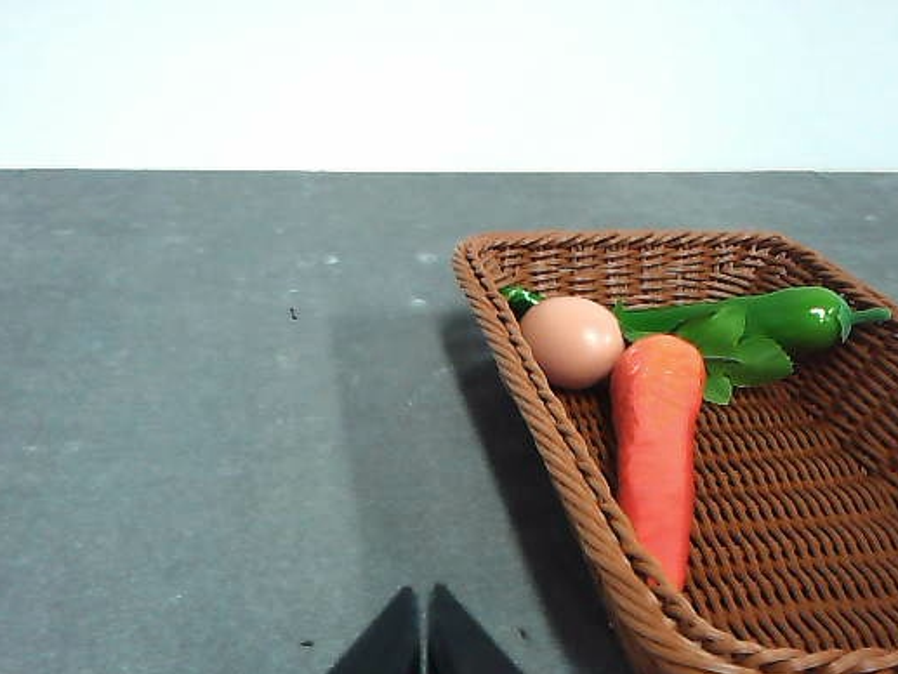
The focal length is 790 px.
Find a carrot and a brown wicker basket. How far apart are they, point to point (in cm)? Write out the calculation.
Carrot: at (660, 372), depth ≈ 32.6 cm
Brown wicker basket: at (818, 621), depth ≈ 26.6 cm
Offset across the image ≈ 9.4 cm
Depth offset = 32.6 − 26.6 = 6.0 cm
Total distance = √(offset across the image² + depth offset²) = √(9.4² + 6.0²) = 11.2 cm
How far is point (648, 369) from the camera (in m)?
0.327
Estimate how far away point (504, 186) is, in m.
0.693
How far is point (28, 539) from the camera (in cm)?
29.5
